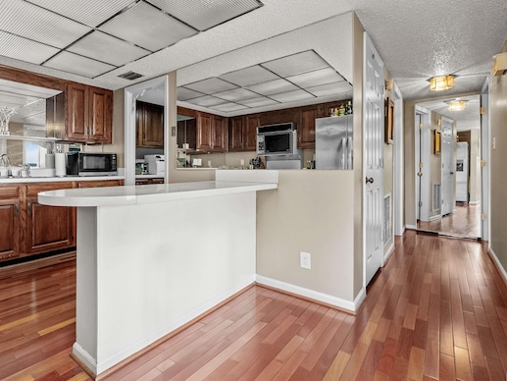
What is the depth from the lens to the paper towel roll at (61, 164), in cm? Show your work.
Opposite edges: (60, 152), (60, 176)
True size across the line of sight ≈ 31.9 cm
Size in pixels = 176 - 152 = 24 px
Focal length ≈ 300 px
Depth = focal length × true size / size in pixels = 300 × 31.9 / 24 = 398.8 cm
